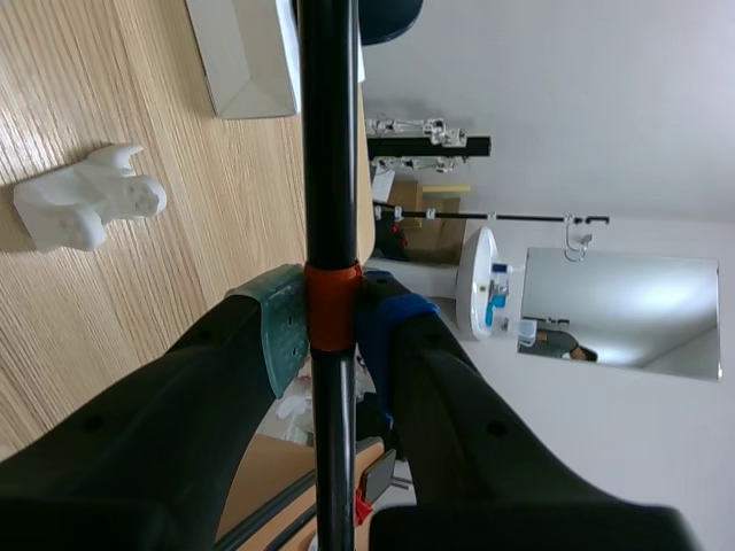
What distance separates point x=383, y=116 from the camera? Point x=383, y=116 sits about 2096 millimetres away.
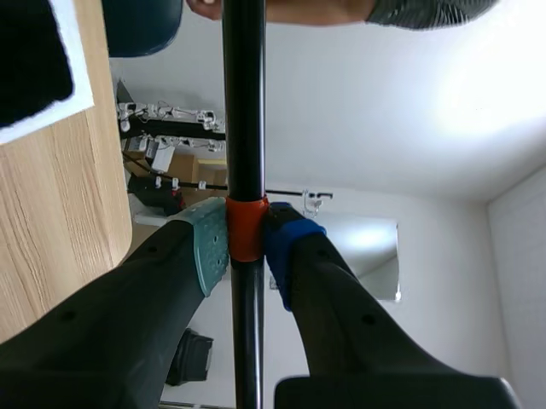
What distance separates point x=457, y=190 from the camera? Point x=457, y=190 sits about 2409 millimetres away.
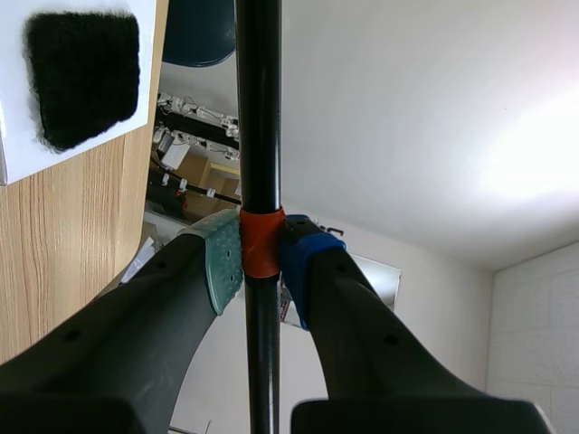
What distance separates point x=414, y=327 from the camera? Point x=414, y=327 sits about 2444 millimetres away.
